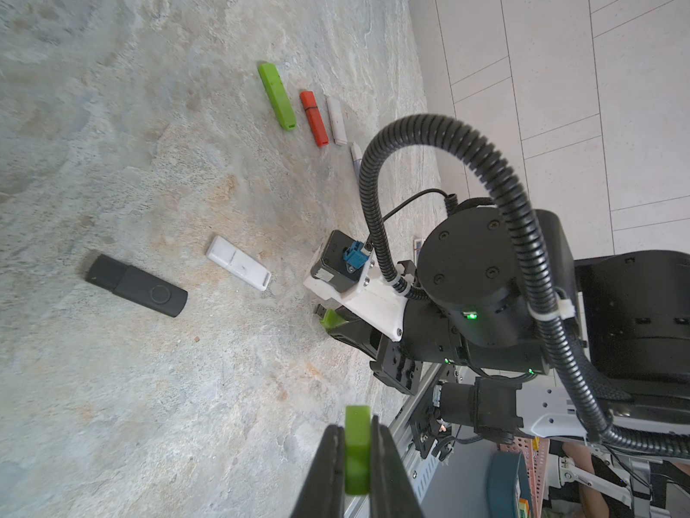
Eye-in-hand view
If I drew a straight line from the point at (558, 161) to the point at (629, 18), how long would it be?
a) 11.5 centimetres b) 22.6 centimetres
b
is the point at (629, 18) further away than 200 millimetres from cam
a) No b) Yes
b
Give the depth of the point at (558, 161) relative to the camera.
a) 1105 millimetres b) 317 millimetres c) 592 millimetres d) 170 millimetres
c
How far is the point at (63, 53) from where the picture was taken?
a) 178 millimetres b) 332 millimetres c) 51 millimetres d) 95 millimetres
a
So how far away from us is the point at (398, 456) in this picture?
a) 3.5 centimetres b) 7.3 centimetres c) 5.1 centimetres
b
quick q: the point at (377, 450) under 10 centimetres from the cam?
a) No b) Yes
b
